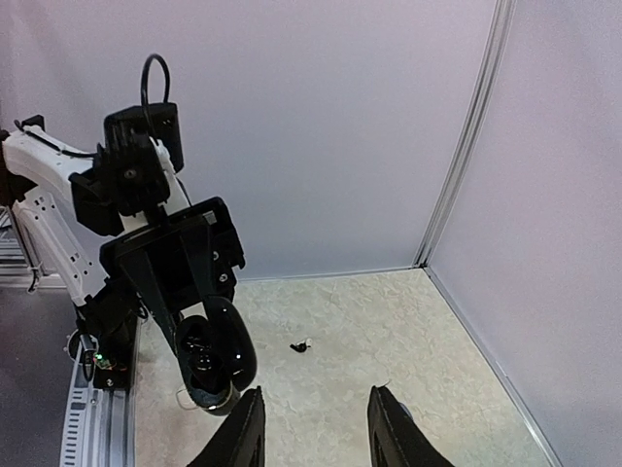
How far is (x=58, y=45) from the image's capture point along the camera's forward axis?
39.2 centimetres

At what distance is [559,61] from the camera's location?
44.8 centimetres

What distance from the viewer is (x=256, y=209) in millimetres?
699

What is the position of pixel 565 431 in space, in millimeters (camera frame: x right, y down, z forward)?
(489, 385, 428)

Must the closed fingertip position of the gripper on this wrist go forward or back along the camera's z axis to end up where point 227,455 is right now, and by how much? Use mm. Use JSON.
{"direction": "back", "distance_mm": 35}

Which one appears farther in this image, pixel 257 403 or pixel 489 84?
pixel 489 84

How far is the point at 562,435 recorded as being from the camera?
1.416ft

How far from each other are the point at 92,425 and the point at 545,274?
33.45 inches

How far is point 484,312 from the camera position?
68.8 cm

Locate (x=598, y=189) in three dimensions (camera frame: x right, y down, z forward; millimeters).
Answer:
(486, -73, 414)

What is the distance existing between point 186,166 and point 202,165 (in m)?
0.033

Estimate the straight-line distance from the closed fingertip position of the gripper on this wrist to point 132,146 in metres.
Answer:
0.148

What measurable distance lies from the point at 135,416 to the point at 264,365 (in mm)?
251

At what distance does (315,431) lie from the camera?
473 millimetres

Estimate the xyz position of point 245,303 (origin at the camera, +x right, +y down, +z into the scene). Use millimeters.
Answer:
(-143, 151, 687)

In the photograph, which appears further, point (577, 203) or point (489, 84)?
point (489, 84)

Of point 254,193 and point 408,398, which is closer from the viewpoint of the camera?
point 408,398

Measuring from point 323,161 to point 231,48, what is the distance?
0.292 meters

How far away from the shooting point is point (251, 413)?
0.076 meters

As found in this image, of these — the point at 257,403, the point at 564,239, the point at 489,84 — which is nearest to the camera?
the point at 257,403

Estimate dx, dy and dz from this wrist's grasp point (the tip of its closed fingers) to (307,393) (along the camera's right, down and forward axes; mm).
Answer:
(-9, 228, 438)

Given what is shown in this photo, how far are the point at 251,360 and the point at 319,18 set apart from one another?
56.6 cm

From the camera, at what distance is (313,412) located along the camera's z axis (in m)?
0.502

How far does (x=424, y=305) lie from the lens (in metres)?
0.760

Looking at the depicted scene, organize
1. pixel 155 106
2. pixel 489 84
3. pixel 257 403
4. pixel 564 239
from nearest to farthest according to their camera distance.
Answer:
pixel 257 403
pixel 155 106
pixel 564 239
pixel 489 84

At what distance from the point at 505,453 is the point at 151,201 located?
674mm

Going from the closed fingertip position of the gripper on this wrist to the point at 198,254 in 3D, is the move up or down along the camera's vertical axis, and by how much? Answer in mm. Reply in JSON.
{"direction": "up", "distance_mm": 39}
